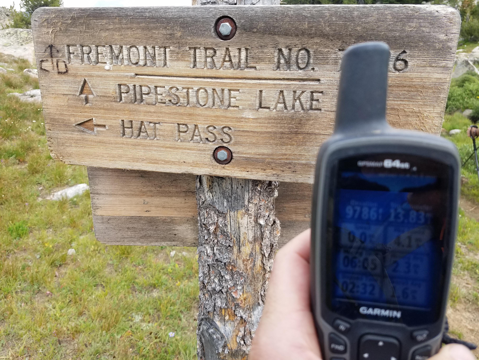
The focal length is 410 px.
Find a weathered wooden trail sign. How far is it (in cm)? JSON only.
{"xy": [227, 83], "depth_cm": 59.6}
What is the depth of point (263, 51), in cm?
57.8
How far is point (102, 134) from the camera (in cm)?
66.3
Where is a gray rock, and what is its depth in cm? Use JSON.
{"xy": [69, 192], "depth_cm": 165.1}
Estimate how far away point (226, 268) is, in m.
0.70
